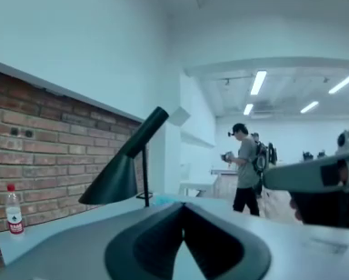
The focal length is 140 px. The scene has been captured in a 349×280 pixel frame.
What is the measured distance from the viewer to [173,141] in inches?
63.86

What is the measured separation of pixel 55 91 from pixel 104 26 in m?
0.54

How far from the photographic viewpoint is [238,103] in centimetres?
479.1

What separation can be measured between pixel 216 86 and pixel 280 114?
3400 millimetres

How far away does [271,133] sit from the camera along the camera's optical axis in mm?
4835

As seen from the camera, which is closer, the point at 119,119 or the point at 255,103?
the point at 119,119

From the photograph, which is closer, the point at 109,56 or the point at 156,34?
the point at 109,56

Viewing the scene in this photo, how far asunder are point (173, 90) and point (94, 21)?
955 mm

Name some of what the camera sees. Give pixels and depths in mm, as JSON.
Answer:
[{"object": "lamp", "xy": [126, 168], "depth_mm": 312}]

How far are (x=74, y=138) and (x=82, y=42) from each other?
548 millimetres

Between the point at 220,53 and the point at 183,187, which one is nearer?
the point at 220,53

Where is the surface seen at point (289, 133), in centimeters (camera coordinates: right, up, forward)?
(463.9, 26.8, 454.2)

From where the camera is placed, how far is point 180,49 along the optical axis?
60.93 inches

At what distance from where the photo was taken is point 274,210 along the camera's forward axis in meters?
2.30

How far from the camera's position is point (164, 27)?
149.1 cm

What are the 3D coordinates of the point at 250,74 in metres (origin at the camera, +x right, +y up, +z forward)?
(1.873, 1.639, 2.929)

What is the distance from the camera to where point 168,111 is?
1412 mm

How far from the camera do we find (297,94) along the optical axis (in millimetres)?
3608
